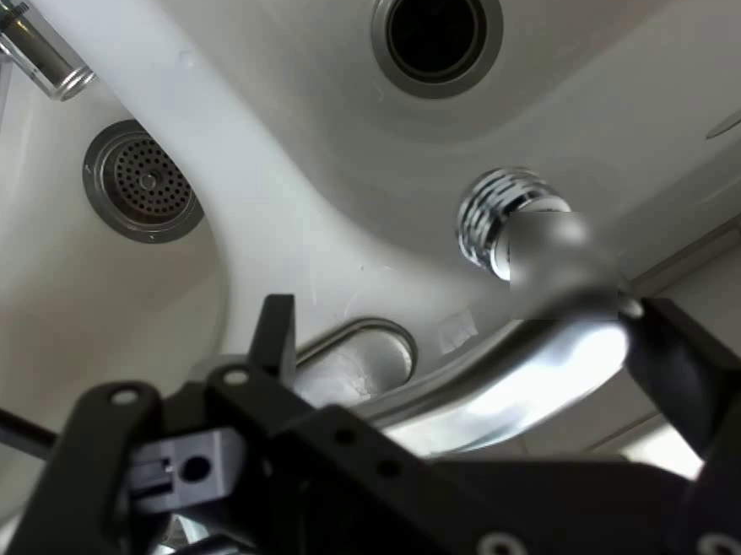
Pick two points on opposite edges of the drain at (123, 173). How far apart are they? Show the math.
True size ≈ 11.2 cm
Edges: (95, 138), (175, 238)
Size in pixels = √((175 − 95)² + (238 − 138)²) = 128 px
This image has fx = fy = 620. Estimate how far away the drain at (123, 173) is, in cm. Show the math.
Depth = focal length × true size ÷ size in pixels = 620 × 11.2 ÷ 128 = 54.2 cm
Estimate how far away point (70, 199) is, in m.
0.566
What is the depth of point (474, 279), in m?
0.358
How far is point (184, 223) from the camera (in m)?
0.572
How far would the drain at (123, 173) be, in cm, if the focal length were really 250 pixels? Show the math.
Depth = focal length × true size ÷ size in pixels = 250 × 11.2 ÷ 128 = 21.9 cm
